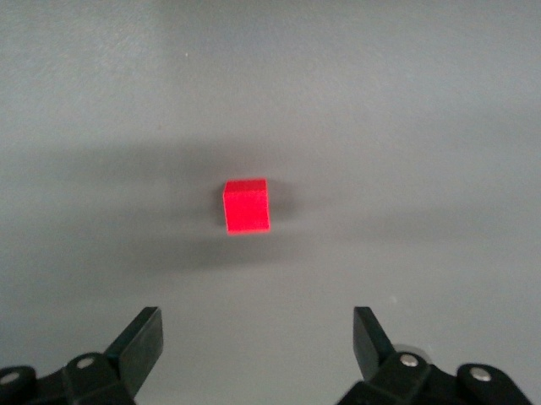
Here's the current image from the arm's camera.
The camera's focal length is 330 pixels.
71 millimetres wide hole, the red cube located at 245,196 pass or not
Yes

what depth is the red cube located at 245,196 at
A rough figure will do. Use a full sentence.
In camera coordinates, the red cube located at 245,196 has a depth of 245 millimetres.

